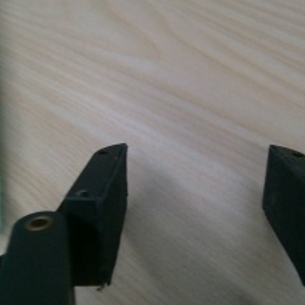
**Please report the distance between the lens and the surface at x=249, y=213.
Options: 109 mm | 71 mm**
109 mm

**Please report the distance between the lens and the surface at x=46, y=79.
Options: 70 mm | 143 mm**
143 mm

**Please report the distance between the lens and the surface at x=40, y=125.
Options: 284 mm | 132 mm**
132 mm

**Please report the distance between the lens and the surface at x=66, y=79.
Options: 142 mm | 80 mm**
142 mm

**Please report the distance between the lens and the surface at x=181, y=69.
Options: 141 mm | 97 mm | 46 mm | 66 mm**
141 mm

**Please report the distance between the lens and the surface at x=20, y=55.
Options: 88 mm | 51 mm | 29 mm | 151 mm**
151 mm

